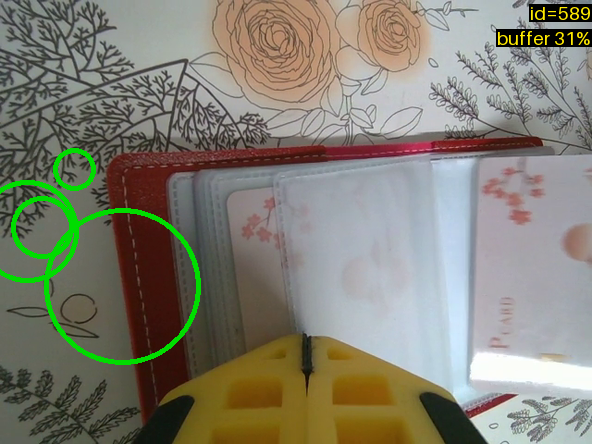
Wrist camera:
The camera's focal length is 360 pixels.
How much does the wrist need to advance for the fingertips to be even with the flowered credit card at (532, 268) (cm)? 2.7 centimeters along the approach axis.
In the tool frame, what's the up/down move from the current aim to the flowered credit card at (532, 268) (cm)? Just 0.9 centimeters up.
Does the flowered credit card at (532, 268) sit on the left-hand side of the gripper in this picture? No
